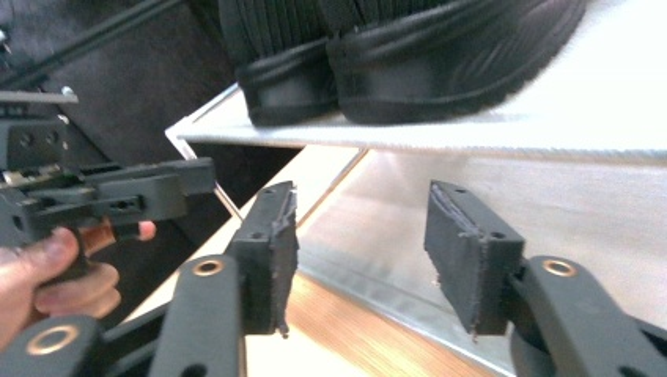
**Question:** Estimate depth: the point at 381,289.
a: 58cm
b: 18cm
c: 33cm
d: 104cm
**Answer:** c

**Question:** Which sits in front relative to the camera, the point at 305,258 or the point at 456,200?
a: the point at 305,258
b: the point at 456,200
**Answer:** b

**Question:** Which has the larger distance to the camera, the point at 468,255 or the point at 134,74?
a: the point at 468,255
b: the point at 134,74
**Answer:** b

**Question:** As seen in the photo, which lies farther from the camera: the point at 32,135 or the point at 596,193?
a: the point at 32,135
b: the point at 596,193
**Answer:** b

